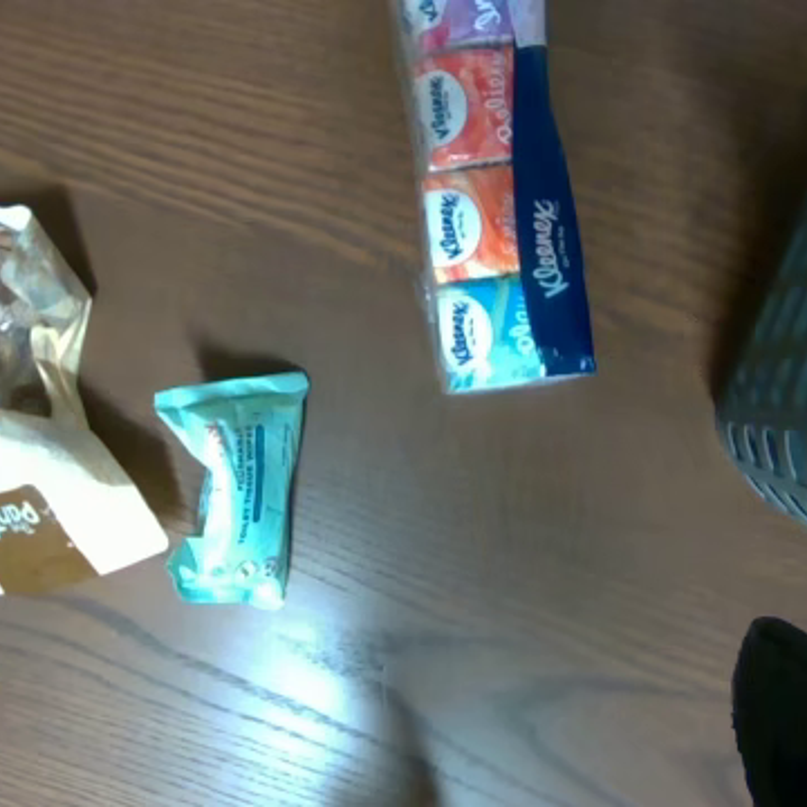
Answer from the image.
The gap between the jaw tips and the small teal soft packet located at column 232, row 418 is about 27.9 cm.
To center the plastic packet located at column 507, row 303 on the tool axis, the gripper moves 8.5 cm right and 3.7 cm down.
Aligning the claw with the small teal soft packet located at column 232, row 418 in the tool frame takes 4.9 cm left and 9.6 cm down.
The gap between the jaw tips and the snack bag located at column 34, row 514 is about 32.3 cm.
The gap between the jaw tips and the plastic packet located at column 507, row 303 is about 27.6 cm.
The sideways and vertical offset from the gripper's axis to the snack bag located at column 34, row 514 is 15.4 cm left and 14.6 cm down.
